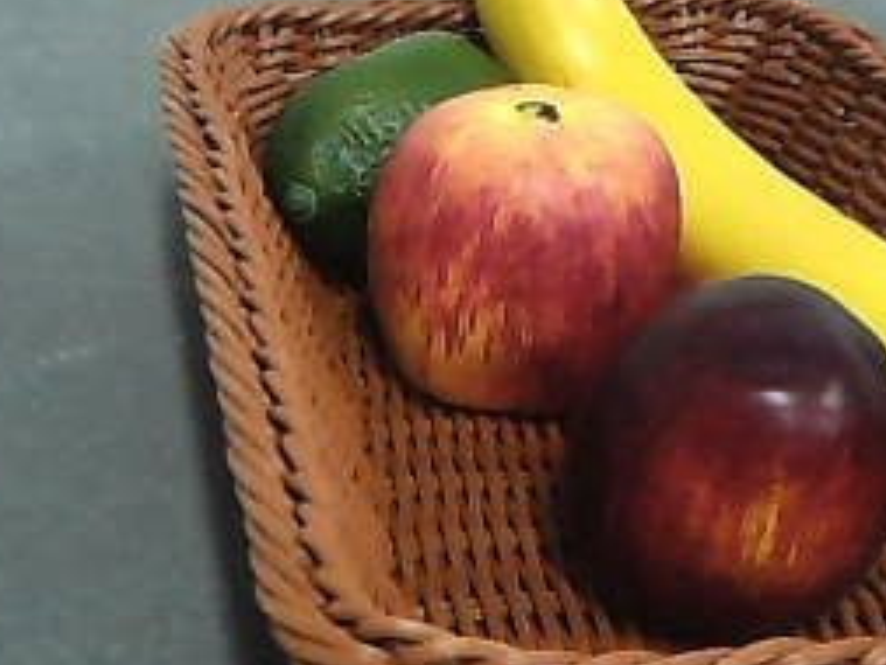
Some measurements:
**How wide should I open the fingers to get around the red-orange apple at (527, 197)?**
About 67 mm, judging by the image.

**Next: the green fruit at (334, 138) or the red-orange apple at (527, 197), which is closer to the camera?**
The red-orange apple, I think.

